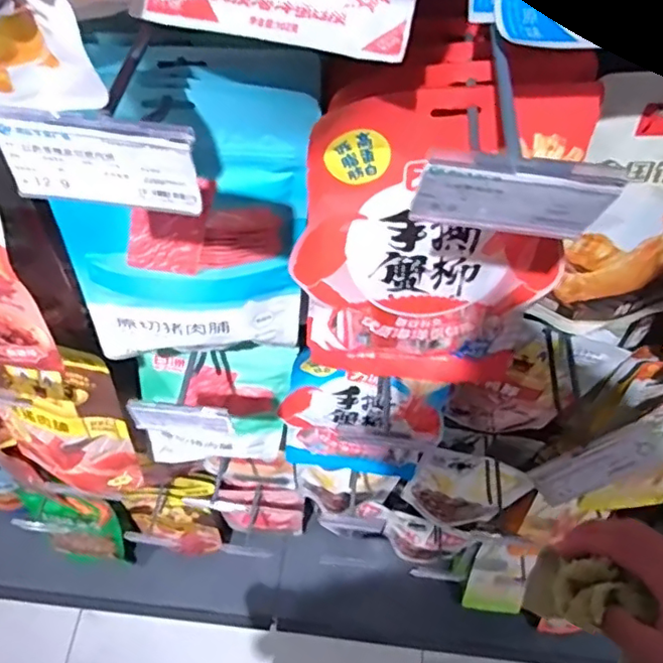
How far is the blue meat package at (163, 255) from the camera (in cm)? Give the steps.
Edges: (184, 46), (184, 349)
Actual size ≈ 21.5 cm
Apparent size = 349 - 46 = 303 px
Focal length ≈ 590 px
Distance from the camera = focal length * actual size / apparent size = 590 * 21.5 / 303 = 41.9 cm
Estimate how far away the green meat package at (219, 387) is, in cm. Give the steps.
Edges: (139, 388), (288, 388)
Actual size ≈ 17.1 cm
Apparent size = 288 - 139 = 149 px
Distance from the camera = focal length * actual size / apparent size = 590 * 17.1 / 149 = 67.7 cm
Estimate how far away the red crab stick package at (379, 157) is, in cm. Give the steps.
Edges: (477, 27), (395, 377)
Actual size ≈ 26.2 cm
Apparent size = sqrt((477 - 395)^2 + (377 - 27)^2) = 359 px
Distance from the camera = focal length * actual size / apparent size = 590 * 26.2 / 359 = 43.1 cm
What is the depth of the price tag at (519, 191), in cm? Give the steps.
Edges: (418, 183), (614, 202)
Actual size ≈ 8.4 cm
Apparent size = sqrt((614 - 418)^2 + (202 - 183)^2) = 197 px
Distance from the camera = focal length * actual size / apparent size = 590 * 8.4 / 197 = 25.2 cm
